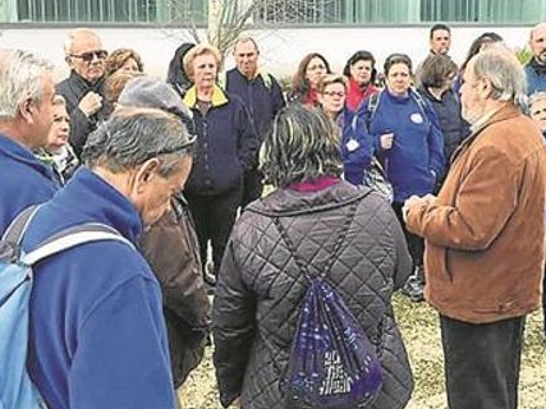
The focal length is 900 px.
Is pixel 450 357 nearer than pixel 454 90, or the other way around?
pixel 450 357

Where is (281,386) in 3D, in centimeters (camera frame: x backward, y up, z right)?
(-292, -58, 3)

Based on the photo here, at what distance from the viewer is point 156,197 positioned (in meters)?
2.20

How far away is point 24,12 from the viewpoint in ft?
60.2

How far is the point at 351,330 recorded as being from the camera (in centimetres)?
284

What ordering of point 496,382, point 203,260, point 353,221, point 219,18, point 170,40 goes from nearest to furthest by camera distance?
point 353,221 < point 496,382 < point 203,260 < point 219,18 < point 170,40

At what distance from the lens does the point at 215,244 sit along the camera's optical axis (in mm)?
6352

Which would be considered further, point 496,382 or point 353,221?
point 496,382

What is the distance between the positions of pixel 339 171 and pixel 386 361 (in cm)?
64

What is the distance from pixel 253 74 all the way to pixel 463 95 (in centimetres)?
382

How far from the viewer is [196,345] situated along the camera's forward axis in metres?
3.04

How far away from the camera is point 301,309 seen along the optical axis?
2852 millimetres

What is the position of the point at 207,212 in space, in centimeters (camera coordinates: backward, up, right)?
(-626, -6, -45)

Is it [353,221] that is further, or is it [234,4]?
[234,4]

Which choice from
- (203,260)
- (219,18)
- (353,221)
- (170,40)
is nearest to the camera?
(353,221)

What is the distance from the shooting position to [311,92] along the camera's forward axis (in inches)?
277

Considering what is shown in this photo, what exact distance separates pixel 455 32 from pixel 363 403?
24801mm

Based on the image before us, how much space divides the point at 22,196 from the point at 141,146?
80 cm

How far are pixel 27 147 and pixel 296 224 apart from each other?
0.88 metres

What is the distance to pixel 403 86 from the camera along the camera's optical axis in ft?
21.1

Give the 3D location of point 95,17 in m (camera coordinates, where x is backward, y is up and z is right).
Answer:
(-19.50, 4.03, -3.81)

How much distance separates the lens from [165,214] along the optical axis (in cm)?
289

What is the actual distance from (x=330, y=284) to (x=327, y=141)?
0.46 meters
